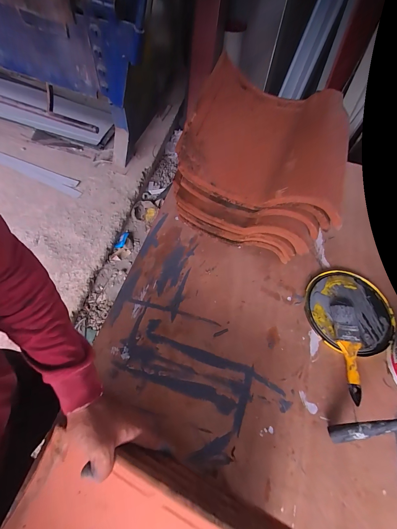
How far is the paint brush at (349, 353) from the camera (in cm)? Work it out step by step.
Edge pixels: (338, 300), (357, 406)
Real size across the line of sight ≈ 22.3 cm
Apparent size = √((357 - 338)² + (406 - 300)²) = 108 px
Focal length ≈ 240 px
Depth = focal length · real size / apparent size = 240 · 22.3 / 108 = 49.6 cm
